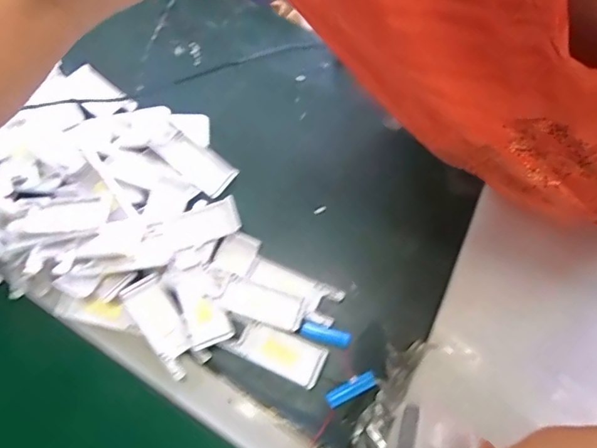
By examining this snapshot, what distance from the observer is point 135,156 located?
0.570m

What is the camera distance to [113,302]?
1.682ft

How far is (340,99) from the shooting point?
589mm

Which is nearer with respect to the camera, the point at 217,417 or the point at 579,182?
the point at 579,182

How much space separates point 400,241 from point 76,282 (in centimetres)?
33.8

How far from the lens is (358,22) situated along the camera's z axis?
0.885 ft

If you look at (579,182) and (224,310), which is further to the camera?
(224,310)

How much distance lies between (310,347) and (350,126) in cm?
25.5

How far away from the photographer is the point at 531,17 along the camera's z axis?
23.4 cm

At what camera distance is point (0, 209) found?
0.539m

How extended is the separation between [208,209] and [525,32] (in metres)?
0.367

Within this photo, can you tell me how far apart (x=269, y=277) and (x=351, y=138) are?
18.6cm

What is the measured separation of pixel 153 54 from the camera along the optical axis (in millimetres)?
628

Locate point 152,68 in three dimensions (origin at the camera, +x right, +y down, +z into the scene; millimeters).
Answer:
(-184, -196, 624)

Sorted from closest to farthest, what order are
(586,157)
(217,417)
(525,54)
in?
(525,54)
(586,157)
(217,417)

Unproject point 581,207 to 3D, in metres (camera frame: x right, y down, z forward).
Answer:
(0.183, -0.011, 0.320)

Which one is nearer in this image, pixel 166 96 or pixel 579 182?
pixel 579 182

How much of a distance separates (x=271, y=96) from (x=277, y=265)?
213 mm

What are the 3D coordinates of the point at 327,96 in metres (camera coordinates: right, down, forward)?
(0.035, -0.153, 0.594)

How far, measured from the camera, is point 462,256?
0.502 metres

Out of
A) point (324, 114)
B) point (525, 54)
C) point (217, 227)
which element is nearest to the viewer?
point (525, 54)

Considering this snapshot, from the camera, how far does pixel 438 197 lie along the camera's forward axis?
533 mm

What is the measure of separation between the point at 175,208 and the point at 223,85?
0.559ft
